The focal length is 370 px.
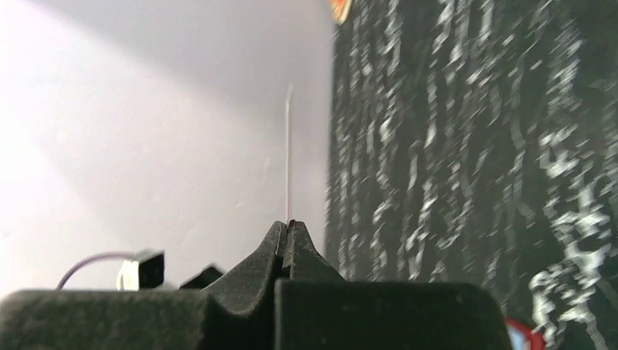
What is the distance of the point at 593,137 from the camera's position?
30.3 centimetres

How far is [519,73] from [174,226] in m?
0.72

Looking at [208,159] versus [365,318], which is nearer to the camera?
[365,318]

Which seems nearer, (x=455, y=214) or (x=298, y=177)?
(x=455, y=214)

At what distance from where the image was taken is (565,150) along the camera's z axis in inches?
12.83

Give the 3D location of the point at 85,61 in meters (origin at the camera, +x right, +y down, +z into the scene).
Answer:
(-0.452, -0.229, 0.736)

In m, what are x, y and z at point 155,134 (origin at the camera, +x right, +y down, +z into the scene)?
(-0.333, -0.087, 0.792)

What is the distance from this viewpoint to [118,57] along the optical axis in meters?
0.76

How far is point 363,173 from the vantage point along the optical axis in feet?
2.30

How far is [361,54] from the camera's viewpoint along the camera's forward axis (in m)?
0.71

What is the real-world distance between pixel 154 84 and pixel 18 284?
490 mm

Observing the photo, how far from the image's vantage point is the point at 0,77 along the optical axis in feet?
2.26

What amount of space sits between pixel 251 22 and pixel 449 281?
2.231 ft

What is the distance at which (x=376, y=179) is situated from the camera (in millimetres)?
653

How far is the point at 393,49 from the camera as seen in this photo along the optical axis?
1.980 feet

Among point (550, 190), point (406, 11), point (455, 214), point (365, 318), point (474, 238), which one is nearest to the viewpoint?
point (365, 318)

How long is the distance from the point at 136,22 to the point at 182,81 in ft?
0.48

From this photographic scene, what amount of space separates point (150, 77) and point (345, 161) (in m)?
0.45

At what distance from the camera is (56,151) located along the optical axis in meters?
0.73

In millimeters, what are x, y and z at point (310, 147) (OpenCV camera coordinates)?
(3, -67, 909)

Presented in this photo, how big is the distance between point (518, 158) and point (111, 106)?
74.5 cm

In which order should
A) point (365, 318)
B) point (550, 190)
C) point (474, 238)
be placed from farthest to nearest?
1. point (474, 238)
2. point (550, 190)
3. point (365, 318)

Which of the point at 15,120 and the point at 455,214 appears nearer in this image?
the point at 455,214
